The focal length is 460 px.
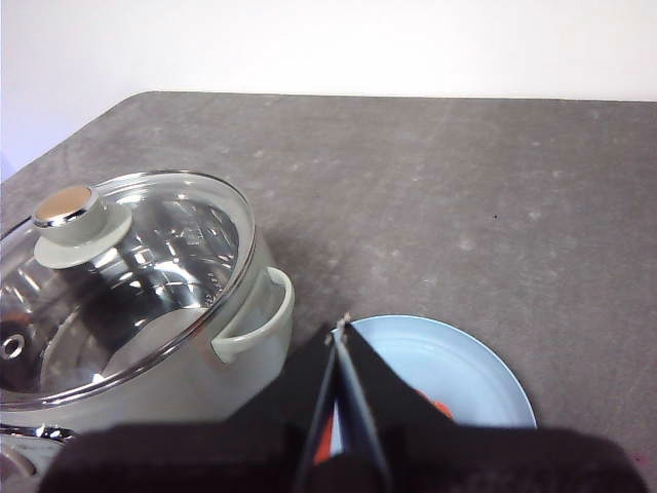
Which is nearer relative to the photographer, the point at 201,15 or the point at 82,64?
the point at 201,15

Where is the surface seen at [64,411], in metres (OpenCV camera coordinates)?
(-0.154, 0.094, 0.263)

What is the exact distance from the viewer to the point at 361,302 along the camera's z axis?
1.515 feet

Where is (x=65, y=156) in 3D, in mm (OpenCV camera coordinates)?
(-482, -157, 827)

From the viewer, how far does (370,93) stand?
809mm

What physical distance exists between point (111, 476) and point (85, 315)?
41.6 centimetres

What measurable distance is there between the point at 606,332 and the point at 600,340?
1.1cm

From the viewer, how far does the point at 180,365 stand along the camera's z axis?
0.290 m

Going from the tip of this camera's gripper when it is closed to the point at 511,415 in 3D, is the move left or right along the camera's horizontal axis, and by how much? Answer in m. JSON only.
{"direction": "right", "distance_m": 0.129}

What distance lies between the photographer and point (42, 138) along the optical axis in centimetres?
124.3

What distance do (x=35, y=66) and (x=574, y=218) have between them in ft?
3.839

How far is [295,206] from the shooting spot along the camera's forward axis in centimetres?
59.9

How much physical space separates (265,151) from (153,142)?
0.752ft

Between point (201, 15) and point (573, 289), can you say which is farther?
point (201, 15)

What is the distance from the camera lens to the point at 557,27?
2.071ft

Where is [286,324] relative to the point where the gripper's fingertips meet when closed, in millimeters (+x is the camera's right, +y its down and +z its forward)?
(-41, 40, 252)

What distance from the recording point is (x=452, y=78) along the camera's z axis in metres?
0.736

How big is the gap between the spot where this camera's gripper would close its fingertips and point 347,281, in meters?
0.354

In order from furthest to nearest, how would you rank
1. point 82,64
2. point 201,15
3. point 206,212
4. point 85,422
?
1. point 82,64
2. point 201,15
3. point 206,212
4. point 85,422

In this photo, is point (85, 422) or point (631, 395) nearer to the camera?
point (85, 422)

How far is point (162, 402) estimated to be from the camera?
29.4cm

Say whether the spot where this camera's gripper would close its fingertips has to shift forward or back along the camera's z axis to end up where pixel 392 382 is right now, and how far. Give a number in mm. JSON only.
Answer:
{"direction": "back", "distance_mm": 39}

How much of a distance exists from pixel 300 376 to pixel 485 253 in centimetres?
42.0

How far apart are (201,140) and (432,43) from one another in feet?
1.328

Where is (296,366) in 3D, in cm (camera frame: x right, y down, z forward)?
(-0.9, 2.6, 10.0)

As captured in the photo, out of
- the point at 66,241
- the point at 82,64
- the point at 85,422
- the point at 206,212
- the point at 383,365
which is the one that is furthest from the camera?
the point at 82,64

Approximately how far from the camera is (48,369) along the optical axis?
14.46 inches
